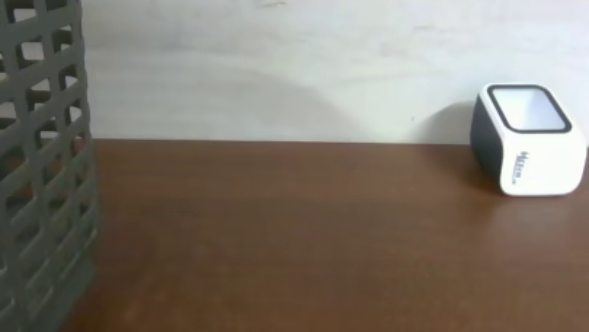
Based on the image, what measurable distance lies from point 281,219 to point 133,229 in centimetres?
14.3

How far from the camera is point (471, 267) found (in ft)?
1.320

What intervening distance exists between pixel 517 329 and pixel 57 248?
0.325m

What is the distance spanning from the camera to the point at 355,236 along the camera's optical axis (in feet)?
1.449

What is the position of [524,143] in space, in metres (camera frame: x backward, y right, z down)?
(-0.492, 0.238, -0.023)

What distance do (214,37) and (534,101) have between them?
38.6 cm

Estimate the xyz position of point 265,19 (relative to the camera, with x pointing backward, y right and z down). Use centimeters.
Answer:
(-58.6, -3.5, -17.5)

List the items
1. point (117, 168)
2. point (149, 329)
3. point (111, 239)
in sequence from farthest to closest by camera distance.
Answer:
point (117, 168), point (111, 239), point (149, 329)

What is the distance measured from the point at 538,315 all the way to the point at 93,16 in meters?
0.571

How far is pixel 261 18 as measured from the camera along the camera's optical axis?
1.919ft

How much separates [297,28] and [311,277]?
1.077ft

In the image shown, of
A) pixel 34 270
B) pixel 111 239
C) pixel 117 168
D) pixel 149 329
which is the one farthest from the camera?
pixel 117 168

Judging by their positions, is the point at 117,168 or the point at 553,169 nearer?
the point at 553,169

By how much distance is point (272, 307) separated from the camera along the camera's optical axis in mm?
354

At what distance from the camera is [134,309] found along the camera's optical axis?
35.0cm

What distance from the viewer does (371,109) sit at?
2.061 feet

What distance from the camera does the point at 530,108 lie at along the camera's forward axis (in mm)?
537

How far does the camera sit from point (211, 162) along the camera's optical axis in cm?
58.1

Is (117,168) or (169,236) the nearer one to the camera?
(169,236)

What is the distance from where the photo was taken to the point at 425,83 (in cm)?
61.3

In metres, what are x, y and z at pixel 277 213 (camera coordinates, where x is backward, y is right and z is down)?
(-0.478, -0.018, 0.048)

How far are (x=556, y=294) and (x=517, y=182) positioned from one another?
16.1 centimetres

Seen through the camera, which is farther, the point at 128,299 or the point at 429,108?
the point at 429,108
